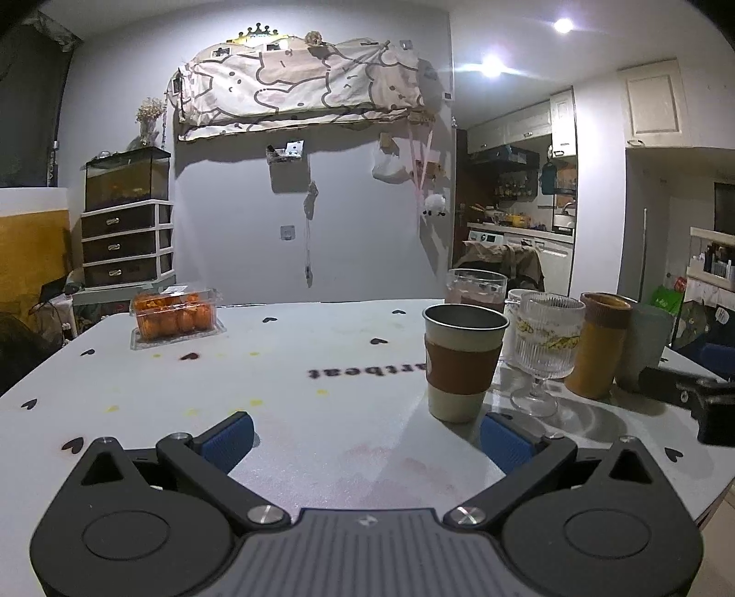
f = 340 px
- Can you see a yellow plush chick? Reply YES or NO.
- NO
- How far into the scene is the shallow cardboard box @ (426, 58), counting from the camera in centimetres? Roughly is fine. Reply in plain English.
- I don't see the shallow cardboard box anywhere in the frame.
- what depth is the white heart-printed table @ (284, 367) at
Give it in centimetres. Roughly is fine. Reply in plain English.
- The white heart-printed table @ (284, 367) sits about 45 centimeters away.
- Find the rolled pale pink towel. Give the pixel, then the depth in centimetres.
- This image doesn't seem to have a rolled pale pink towel in it.
